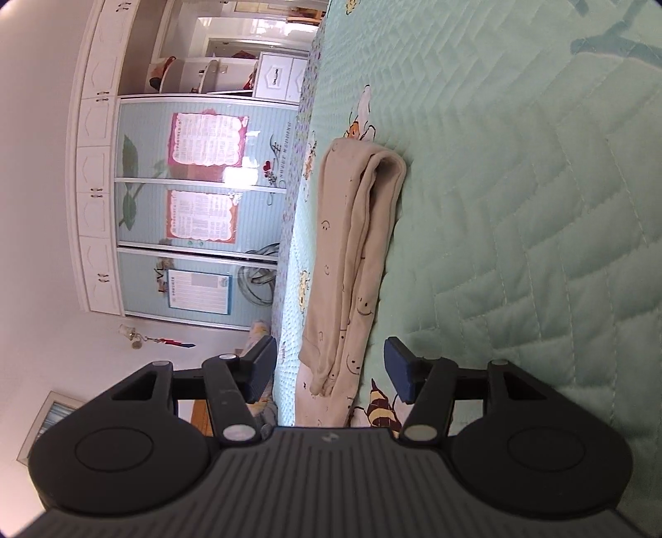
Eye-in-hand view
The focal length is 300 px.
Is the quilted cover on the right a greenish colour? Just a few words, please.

Yes, it's pale green.

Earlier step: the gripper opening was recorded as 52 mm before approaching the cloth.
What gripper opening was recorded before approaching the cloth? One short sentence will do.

The recorded gripper opening was 52 mm.

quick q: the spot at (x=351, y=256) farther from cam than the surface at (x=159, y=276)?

No

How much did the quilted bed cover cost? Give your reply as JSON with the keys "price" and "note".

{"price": null, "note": "The price can't be told from the photo."}

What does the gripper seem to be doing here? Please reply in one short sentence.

The gripper seems to be handling or folding a piece of beige cloth on a bed.

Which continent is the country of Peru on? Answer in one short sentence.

Peru is in South America.

